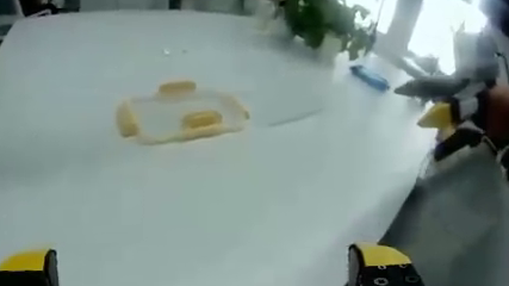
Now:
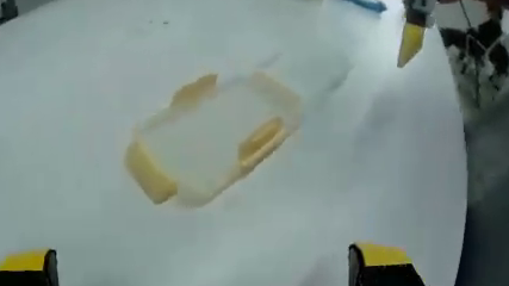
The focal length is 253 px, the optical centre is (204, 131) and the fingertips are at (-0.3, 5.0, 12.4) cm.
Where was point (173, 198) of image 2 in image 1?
[133, 137]
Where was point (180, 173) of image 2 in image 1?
[144, 126]
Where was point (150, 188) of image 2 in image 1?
[121, 127]
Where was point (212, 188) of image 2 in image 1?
[158, 138]
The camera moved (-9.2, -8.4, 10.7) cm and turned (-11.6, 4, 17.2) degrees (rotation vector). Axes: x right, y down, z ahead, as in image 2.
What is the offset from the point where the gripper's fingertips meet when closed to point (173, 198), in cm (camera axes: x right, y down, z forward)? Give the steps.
Same point in image 1: (133, 137)
Lens distortion: small
Without the rotation = (133, 137) rotated by (11.6, -4, -17.2) degrees = (111, 110)
Parallax in y = 110 − 198 = -88 px
Pixels from centre = 110 − 131 = -21 px
Depth = (focal length × move down − pixels from centre × move ahead) / parallax = (253 × (-8.4) − (-21) × 10.7) / (-88) = (-2125.2 − (-224.7)) / (-88) = -1900.5 / (-88) = 21.6 cm
Right of the camera = (x − centre x) × depth / focal length = (173 − 204) × 21.6 / 253 = -2.6 cm
Down from the camera = (y − centre y) × depth / focal length = (198 − 131) × 21.6 / 253 = 5.7 cm
Offset = (right, down, depth) − fingertips = (-2.6, 5.7, 21.6) − (-0.3, 5.0, 12.4) = (-2.3, 0.7, 9.2) cm
If I closed now, would that point be between the fingertips? no
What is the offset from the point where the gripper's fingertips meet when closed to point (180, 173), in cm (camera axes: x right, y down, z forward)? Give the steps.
Same point in image 1: (144, 126)
Lens distortion: small
Without the rotation = (144, 126) rotated by (11.6, -4, -17.2) degrees = (117, 96)
Parallax in y = 96 − 173 = -77 px
Pixels from centre = 96 − 131 = -35 px
Depth = (focal length × move down − pixels from centre × move ahead) / parallax = (253 × (-8.4) − (-35) × 10.7) / (-77) = (-2125.2 − (-374.5)) / (-77) = -1750.7 / (-77) = 22.7 cm
Right of the camera = (x − centre x) × depth / focal length = (180 − 204) × 22.7 / 253 = -2.2 cm
Down from the camera = (y − centre y) × depth / focal length = (173 − 131) × 22.7 / 253 = 3.8 cm
Offset = (right, down, depth) − fingertips = (-2.2, 3.8, 22.7) − (-0.3, 5.0, 12.4) = (-1.9, -1.2, 10.3) cm
If I closed now, would that point be between the fingertips? no
